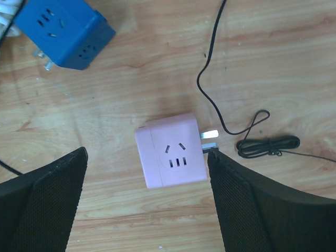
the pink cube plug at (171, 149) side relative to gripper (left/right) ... Right.
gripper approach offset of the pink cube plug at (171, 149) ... 3.6 cm.
